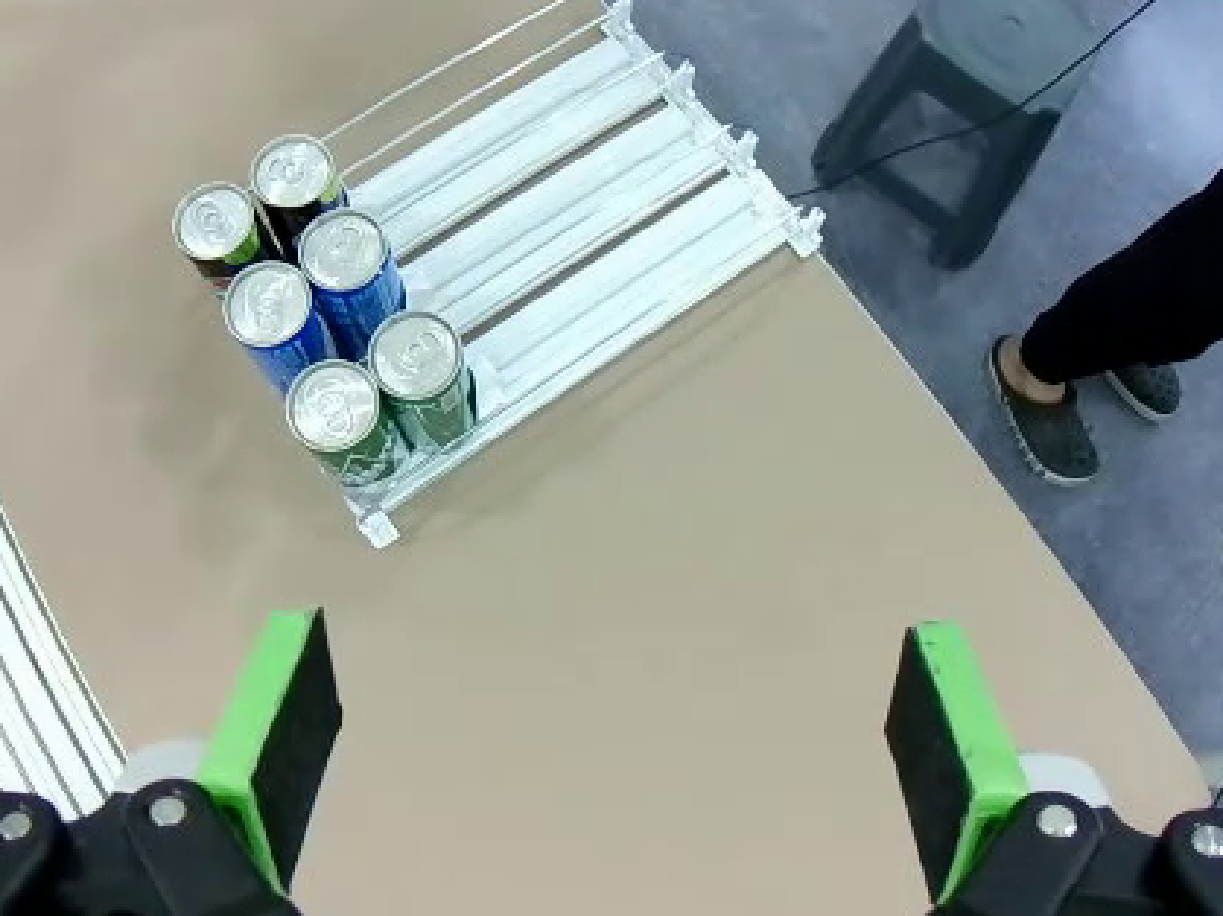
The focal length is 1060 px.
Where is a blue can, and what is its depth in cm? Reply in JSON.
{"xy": [348, 264], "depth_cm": 58.3}
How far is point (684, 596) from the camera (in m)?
0.667
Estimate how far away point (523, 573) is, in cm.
66.8
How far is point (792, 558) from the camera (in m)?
0.677
